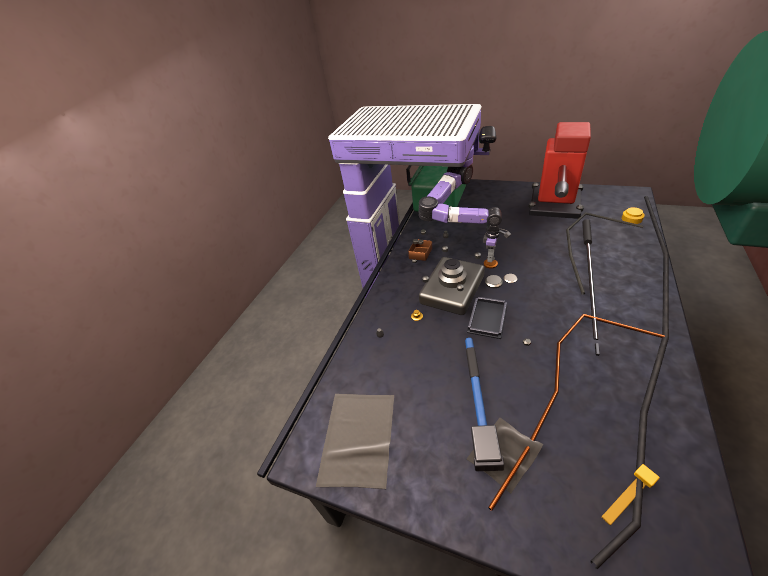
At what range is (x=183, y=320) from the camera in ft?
8.892

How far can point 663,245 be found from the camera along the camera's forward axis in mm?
2005

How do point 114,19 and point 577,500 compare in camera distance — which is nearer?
point 577,500

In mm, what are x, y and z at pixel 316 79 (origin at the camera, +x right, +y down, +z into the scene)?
(-694, -2144, 3803)

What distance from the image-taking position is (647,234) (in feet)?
6.906

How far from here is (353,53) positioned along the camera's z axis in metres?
3.683

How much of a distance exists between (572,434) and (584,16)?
126.27 inches

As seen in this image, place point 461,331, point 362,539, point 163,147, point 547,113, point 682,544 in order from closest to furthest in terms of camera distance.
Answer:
point 682,544, point 461,331, point 362,539, point 163,147, point 547,113

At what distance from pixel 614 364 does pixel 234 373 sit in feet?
8.080

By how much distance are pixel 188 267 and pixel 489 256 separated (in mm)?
2103

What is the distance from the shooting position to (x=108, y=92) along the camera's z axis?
6.666 feet

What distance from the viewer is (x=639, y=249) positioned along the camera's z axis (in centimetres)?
202.3

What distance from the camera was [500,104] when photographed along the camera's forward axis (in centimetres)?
353.0

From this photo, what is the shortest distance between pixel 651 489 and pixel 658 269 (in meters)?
1.159

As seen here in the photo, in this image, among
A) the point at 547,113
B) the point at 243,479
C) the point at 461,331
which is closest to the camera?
the point at 461,331

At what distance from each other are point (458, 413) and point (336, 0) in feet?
12.423

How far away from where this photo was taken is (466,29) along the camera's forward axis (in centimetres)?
322.5

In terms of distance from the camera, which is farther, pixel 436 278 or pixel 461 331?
pixel 436 278

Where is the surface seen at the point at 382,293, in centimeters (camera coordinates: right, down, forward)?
(-0.8, 3.0, 204.0)

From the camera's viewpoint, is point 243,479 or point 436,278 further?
point 243,479

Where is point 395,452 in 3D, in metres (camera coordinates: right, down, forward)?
(0.043, 0.618, 1.391)

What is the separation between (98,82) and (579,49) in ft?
11.245

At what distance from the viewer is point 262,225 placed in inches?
132.29
